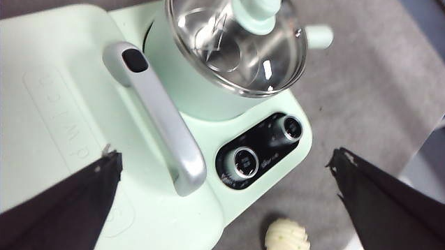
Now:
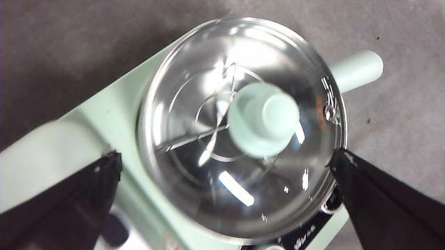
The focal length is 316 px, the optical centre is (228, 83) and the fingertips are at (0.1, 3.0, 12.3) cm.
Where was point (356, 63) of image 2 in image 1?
[314, 31]
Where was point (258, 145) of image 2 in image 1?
[253, 23]
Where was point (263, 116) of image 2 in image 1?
out of view
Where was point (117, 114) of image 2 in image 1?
[131, 29]
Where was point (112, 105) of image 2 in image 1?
[128, 22]
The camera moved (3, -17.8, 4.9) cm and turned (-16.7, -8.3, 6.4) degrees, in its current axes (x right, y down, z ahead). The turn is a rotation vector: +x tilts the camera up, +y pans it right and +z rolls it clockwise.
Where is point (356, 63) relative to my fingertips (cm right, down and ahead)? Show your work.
Match in image 1: (314, 31)
Lens distortion: small
Without the rotation = (314, 31) rotated by (16.7, 8.3, -6.4) degrees = (365, -92)
Parallax in y = -92 - 63 = -155 px
Pixels from centre = -92 - 83 = -175 px
Depth = (focal length · move down - pixels from centre · move ahead) / parallax = (316 · (-17.8) - (-175) · 4.9) / (-155) = (-5624.8 - (-857.5)) / (-155) = -4767.3 / (-155) = 30.8 cm
Right of the camera = (x - centre x) · depth / focal length = (356 - 228) · 30.8 / 316 = 12.5 cm
Down from the camera = (y - centre y) · depth / focal length = (63 - 83) · 30.8 / 316 = -1.9 cm
From the fingertips = (right, down, depth) - fingertips = (12.5, -1.9, 30.8) - (0.1, 3.0, 12.3) = (12.4, -4.9, 18.5) cm
Between the fingers? no
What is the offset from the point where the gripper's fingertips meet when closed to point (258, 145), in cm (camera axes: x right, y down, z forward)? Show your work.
Match in image 1: (253, 23)
Lens distortion: small
Without the rotation = (253, 23) rotated by (16.7, 8.3, -6.4) degrees = (292, -89)
Parallax in y = -89 - 145 = -234 px
Pixels from centre = -89 - 83 = -172 px
Depth = (focal length · move down - pixels from centre · move ahead) / parallax = (316 · (-17.8) - (-172) · 4.9) / (-234) = (-5624.8 - (-842.8)) / (-234) = -4782 / (-234) = 20.4 cm
Right of the camera = (x - centre x) · depth / focal length = (258 - 228) · 20.4 / 316 = 1.9 cm
Down from the camera = (y - centre y) · depth / focal length = (145 - 83) · 20.4 / 316 = 4.0 cm
From the fingertips = (right, down, depth) - fingertips = (1.9, 4.0, 20.4) - (0.1, 3.0, 12.3) = (1.8, 1.0, 8.1) cm
Between the fingers? no
